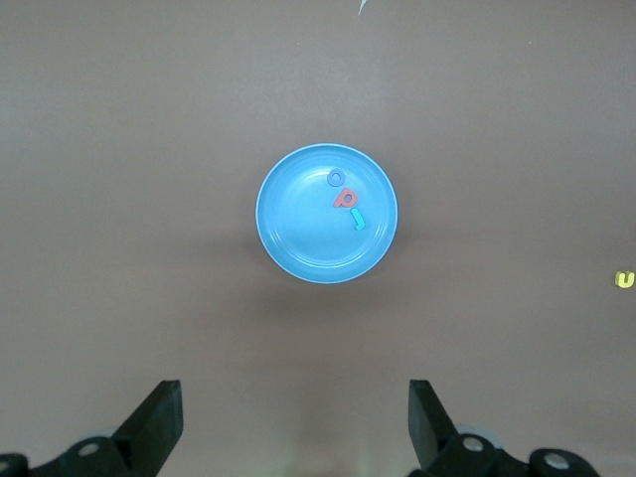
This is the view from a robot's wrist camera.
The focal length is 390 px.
The distance between the lens and the spot at pixel (357, 148) is 54.2 centimeters.
Measured from the camera, the spot at pixel (313, 237) is 56.1 centimeters away.
The camera is separated from the spot at pixel (365, 371) by 61.7 centimeters.
Ranking the spot at pixel (507, 159) and the spot at pixel (120, 419) by depth, the farther comes out as the spot at pixel (120, 419).
